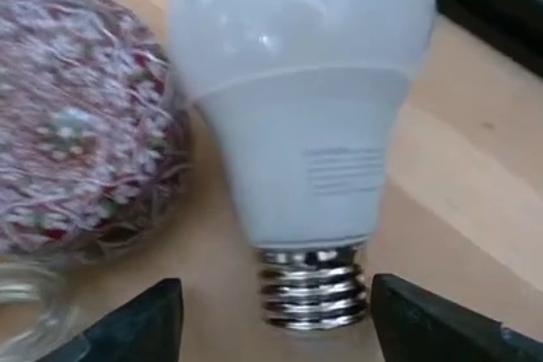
If the gripper's fingertips can go 0.1 meters, is the lightbulb located at 304,112 too far away to reach in a straight line?
Answer: no
Pretend the robot grabs the lightbulb located at 304,112 and brings it to the patterned round disc located at 45,125. Does the gripper carry it left or right in the frame?
Answer: left
If the gripper has to reach the patterned round disc located at 45,125, which way should it move vertically in the image, up or down?
Answer: up
